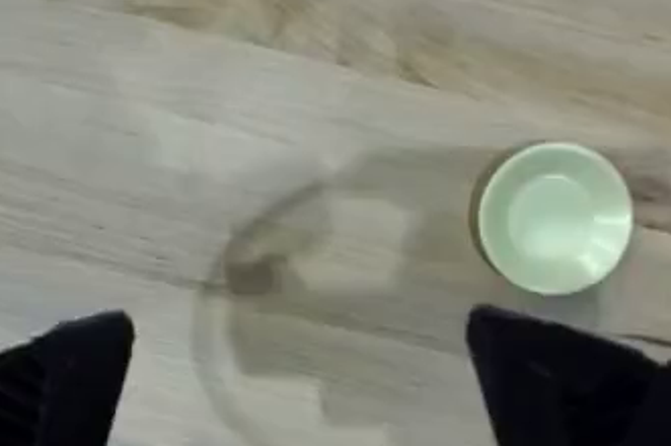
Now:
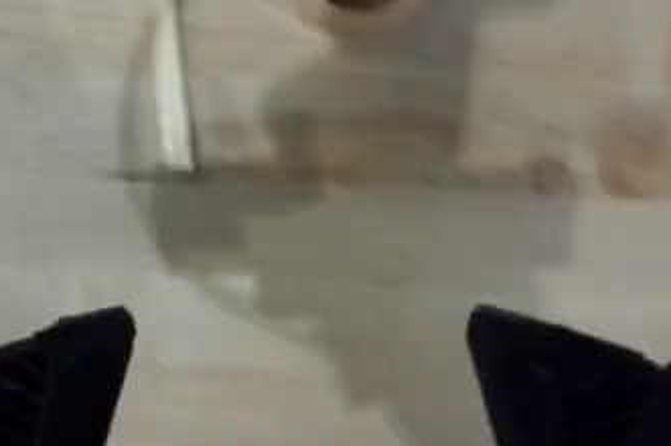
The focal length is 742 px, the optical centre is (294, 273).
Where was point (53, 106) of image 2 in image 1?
out of view
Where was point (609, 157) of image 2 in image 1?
[404, 44]
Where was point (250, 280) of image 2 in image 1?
[85, 96]
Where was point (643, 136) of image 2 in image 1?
[435, 32]
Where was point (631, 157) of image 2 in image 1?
[423, 48]
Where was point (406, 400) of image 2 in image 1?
[203, 235]
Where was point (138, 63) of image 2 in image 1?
out of view
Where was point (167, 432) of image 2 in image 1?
out of view
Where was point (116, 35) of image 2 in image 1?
out of view
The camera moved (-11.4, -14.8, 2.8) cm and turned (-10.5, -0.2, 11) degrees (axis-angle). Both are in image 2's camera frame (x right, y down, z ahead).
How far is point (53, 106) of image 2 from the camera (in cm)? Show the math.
Same point in image 1: out of view, so can't triangulate
Depth ~ 33.0 cm
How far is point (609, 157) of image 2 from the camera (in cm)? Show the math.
Same point in image 1: (404, 44)
Lens distortion: small
Corrected for the turn = (404, 44) rotated by (10.5, 0.2, -11) degrees = (352, -134)
Disparity in y = -134 - 157 = -291 px
Pixels from centre = -134 - 273 = -407 px
Depth = (focal length * move down - pixels from centre * move ahead) / disparity = (742 * (-14.8) - (-407) * 2.8) / (-291) = (-10981.6 - (-1139.6)) / (-291) = -9842 / (-291) = 33.8 cm
